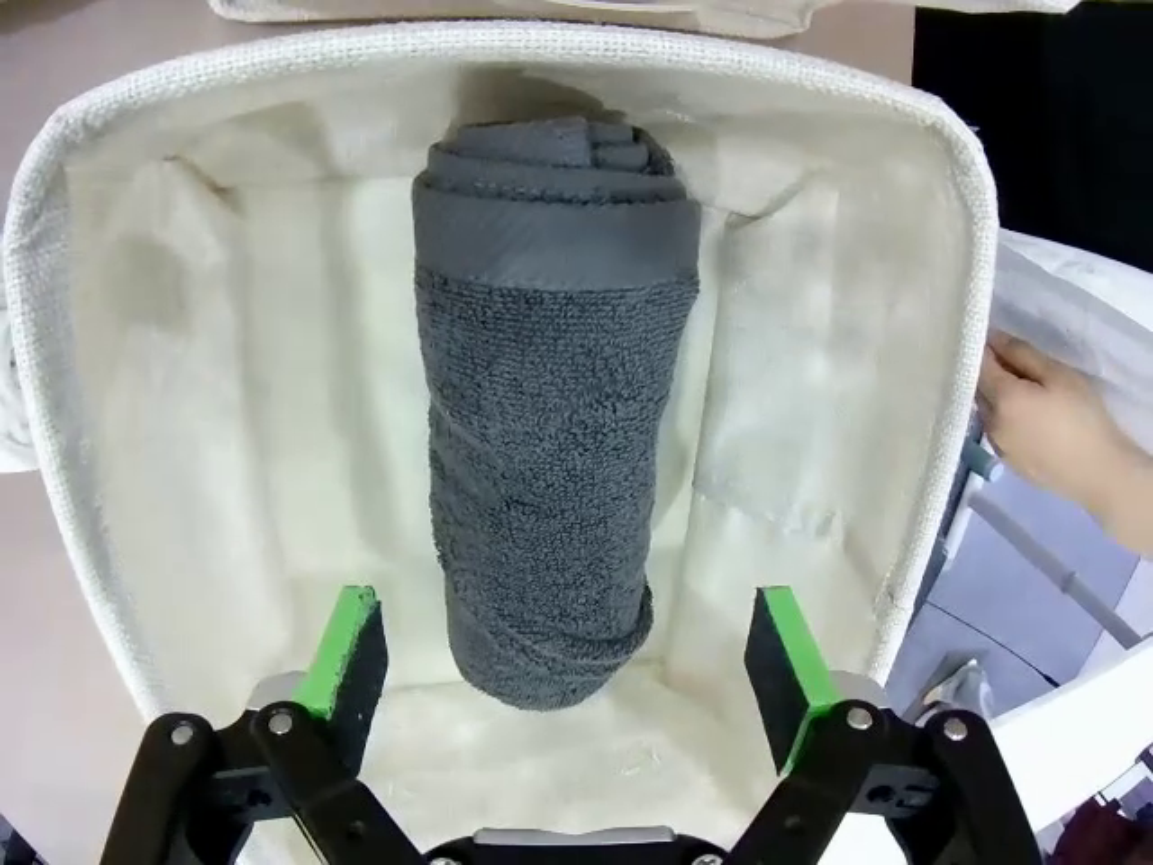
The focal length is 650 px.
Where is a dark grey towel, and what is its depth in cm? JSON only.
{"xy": [559, 226], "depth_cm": 14.9}
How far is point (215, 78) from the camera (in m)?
0.086
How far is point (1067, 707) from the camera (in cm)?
58.0
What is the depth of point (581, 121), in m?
0.143
